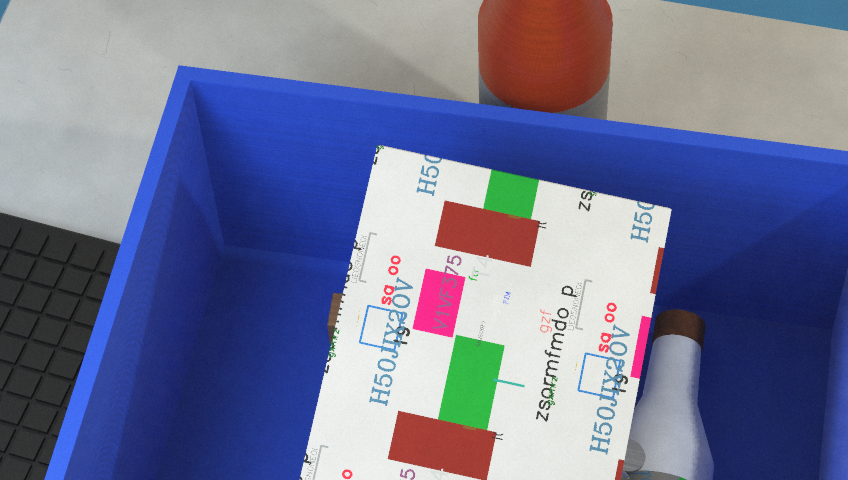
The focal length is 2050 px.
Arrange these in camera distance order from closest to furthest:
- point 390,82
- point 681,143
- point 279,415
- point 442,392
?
point 442,392
point 681,143
point 279,415
point 390,82

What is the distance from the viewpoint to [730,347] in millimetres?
1243

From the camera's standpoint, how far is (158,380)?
1.18m

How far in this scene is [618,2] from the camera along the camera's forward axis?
140.2 cm

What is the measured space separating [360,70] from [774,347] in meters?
0.34

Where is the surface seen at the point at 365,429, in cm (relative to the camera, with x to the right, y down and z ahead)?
(-2.9, 9.4, 102.4)

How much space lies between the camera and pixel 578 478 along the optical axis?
1.02 metres

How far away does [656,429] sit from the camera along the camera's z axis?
45.19 inches

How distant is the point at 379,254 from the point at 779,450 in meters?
0.30

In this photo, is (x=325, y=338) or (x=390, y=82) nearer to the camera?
(x=325, y=338)

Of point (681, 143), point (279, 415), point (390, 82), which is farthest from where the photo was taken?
point (390, 82)

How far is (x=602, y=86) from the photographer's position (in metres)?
1.17

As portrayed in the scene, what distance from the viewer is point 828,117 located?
134.1cm

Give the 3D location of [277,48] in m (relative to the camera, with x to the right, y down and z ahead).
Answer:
(-0.099, -0.130, 1.389)

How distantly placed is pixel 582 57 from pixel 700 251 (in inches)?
5.89

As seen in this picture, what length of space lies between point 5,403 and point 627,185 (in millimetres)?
391

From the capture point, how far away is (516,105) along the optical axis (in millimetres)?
1163

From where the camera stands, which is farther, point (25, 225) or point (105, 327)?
point (25, 225)

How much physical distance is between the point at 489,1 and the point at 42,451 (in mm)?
372

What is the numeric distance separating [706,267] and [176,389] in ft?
1.06

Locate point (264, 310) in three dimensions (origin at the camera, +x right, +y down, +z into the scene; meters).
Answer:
(-0.099, 0.044, 1.269)

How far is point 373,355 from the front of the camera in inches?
40.72

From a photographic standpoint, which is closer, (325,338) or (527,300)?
(527,300)
